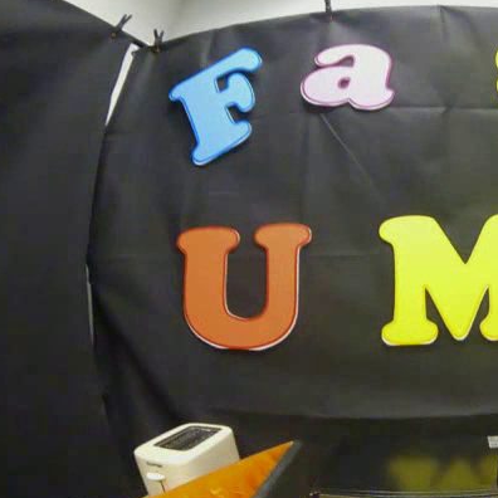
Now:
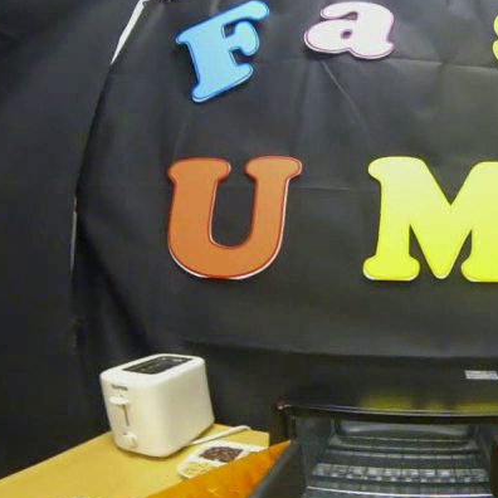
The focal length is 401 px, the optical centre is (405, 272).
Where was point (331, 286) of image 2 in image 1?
[351, 352]
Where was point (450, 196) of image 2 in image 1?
[465, 255]
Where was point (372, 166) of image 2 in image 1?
[383, 228]
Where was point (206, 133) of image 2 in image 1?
[212, 198]
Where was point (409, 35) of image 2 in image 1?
[408, 79]
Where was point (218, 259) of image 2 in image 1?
[236, 331]
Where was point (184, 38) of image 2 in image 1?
[177, 94]
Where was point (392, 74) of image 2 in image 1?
[396, 124]
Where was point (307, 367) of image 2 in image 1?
[334, 431]
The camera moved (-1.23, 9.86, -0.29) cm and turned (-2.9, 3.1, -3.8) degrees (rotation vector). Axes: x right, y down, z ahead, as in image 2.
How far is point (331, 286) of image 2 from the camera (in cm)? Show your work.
Match in image 1: (351, 352)
Lens distortion: too large to triangulate
Depth ≈ 76.0 cm
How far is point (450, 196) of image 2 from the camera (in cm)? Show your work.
Match in image 1: (465, 255)
Lens distortion: too large to triangulate
Depth ≈ 81.1 cm
